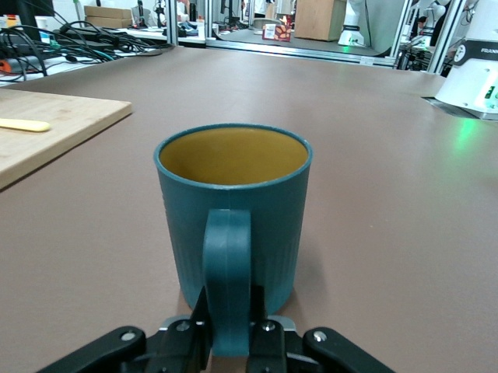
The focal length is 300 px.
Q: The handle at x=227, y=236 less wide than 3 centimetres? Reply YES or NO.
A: YES
